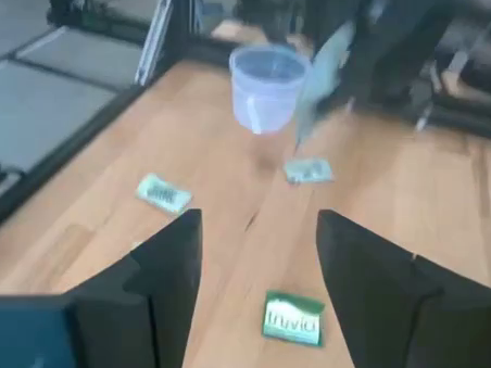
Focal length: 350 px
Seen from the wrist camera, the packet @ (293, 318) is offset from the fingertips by 4.8 cm to the right.
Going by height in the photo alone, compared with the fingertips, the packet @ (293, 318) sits lower.
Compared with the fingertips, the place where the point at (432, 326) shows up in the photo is lower.
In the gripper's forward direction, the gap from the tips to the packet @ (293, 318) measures 14.4 cm.
